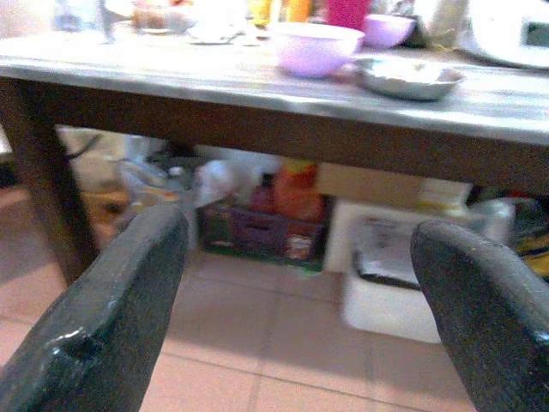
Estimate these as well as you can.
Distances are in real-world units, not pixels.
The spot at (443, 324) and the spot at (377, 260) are eight hundred fourteen millimetres apart.
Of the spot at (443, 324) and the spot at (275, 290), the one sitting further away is the spot at (275, 290).
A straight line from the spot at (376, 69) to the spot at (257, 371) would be seven hundred forty-nine millimetres long.
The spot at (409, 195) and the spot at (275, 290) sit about five hundred millimetres from each other.
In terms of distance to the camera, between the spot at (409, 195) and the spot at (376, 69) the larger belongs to the spot at (409, 195).
